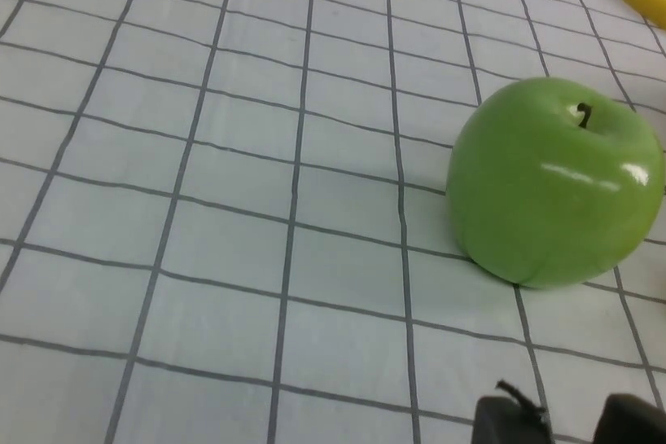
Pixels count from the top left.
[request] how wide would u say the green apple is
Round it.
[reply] ~8 cm.
